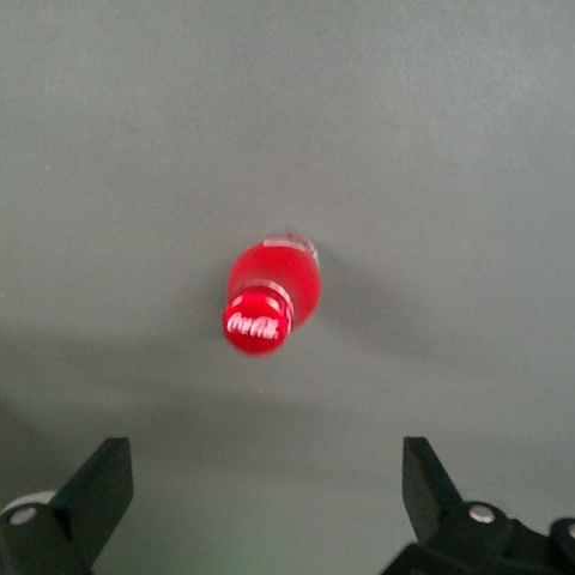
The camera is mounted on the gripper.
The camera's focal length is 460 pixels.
Before grasping the bottle, what lateral and vertical alignment move is needed? -> Right 0.3 cm and up 5.0 cm
Along the approach vector, what's the offset from the TCP to the bottle? -> 4.2 cm
